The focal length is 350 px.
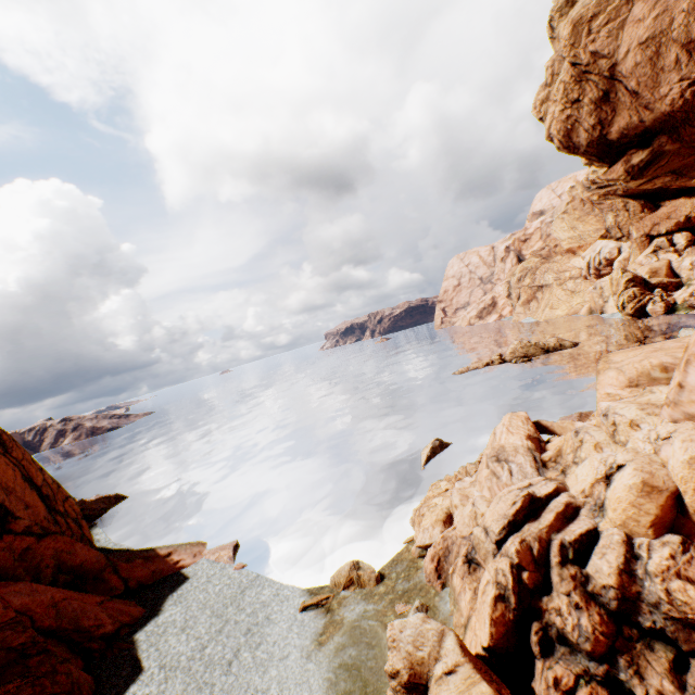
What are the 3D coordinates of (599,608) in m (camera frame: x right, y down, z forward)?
(6.53, 6.75, 8.98)

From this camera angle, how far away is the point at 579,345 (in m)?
48.6

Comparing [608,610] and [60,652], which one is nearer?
[608,610]

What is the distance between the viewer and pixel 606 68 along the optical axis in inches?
1144

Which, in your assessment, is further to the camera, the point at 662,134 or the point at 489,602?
the point at 662,134

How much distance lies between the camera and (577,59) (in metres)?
30.7

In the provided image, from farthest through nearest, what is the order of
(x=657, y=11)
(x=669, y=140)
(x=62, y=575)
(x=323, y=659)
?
(x=669, y=140) > (x=657, y=11) > (x=62, y=575) > (x=323, y=659)

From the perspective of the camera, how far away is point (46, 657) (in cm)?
1170

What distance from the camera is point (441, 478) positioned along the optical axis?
2403 cm

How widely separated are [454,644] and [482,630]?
4.25 ft

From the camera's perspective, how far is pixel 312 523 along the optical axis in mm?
23078

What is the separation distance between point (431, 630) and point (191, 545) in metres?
20.4

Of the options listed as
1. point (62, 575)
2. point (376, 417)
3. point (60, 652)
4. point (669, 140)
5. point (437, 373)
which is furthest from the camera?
point (437, 373)

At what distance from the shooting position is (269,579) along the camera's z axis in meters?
18.8

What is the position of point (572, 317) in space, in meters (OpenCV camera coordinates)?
(47.58, -6.31, 73.38)

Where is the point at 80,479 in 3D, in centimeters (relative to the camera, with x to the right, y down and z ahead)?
(-4438, 2196, 5784)

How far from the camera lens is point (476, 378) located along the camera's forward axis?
47438 mm

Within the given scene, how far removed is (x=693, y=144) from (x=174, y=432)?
296 feet

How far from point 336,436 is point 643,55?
42.6 meters

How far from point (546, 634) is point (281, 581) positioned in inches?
531

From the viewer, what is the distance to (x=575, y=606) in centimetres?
909

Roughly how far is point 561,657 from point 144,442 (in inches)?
3336

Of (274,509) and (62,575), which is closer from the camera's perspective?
(62,575)
